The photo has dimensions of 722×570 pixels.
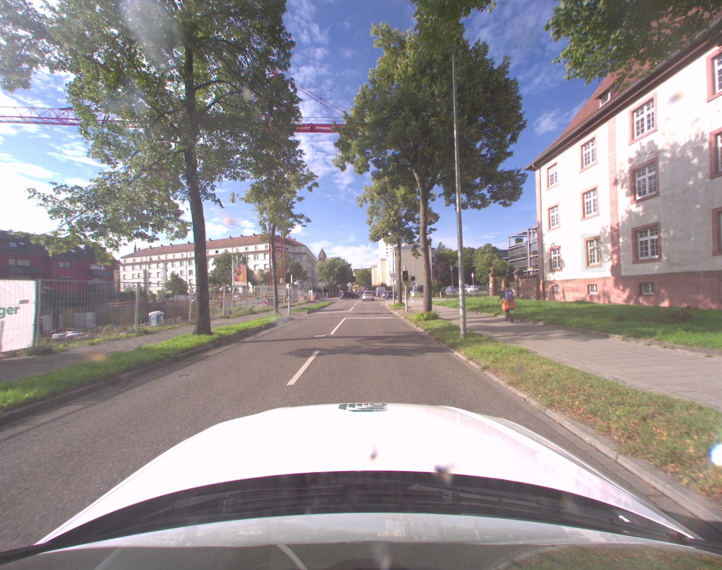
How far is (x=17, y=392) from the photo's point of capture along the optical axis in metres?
4.48

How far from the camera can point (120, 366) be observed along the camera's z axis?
6104 millimetres

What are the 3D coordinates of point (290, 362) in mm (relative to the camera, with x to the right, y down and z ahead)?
(-1611, 1756, 6690)

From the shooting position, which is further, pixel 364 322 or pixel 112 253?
pixel 364 322

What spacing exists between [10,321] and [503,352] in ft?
38.6

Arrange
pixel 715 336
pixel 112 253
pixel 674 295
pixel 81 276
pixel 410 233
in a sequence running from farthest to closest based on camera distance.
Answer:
pixel 81 276
pixel 410 233
pixel 674 295
pixel 112 253
pixel 715 336

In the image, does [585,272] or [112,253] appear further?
[585,272]

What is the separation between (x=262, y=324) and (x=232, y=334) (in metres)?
3.42

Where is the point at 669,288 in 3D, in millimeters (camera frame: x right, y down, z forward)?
(15406, 207, 14895)

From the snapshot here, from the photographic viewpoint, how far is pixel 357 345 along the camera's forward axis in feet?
28.8

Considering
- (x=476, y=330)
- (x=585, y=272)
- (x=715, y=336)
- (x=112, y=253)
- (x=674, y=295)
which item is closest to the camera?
(x=715, y=336)

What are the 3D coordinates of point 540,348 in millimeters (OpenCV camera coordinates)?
(4289, 1496, 7067)

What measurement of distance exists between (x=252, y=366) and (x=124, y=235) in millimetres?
5092

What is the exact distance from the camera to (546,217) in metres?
24.7

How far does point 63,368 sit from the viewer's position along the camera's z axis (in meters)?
6.01

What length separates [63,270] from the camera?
175 feet

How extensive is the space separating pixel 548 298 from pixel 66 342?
95.2ft

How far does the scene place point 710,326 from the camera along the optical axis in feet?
24.8

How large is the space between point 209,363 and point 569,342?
909 centimetres

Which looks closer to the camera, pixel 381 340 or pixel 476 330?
pixel 381 340

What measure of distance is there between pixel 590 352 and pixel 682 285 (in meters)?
13.1

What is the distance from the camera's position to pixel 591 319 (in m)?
10.2

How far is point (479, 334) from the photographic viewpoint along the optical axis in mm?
9429
